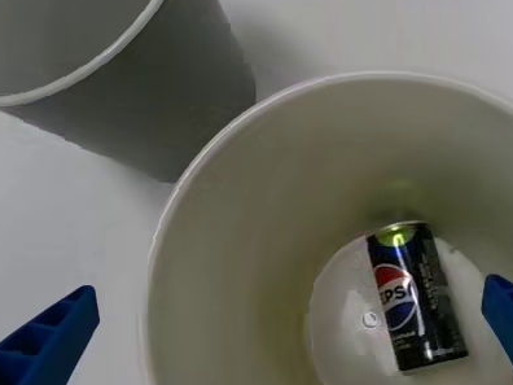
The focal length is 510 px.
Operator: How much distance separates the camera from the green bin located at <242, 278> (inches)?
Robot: 12.5 inches
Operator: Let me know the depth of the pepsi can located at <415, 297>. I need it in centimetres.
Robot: 36.7 centimetres
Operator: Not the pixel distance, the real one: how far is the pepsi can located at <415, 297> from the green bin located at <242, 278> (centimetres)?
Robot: 13.3 centimetres
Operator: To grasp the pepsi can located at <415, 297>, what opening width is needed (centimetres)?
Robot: 5.0 centimetres
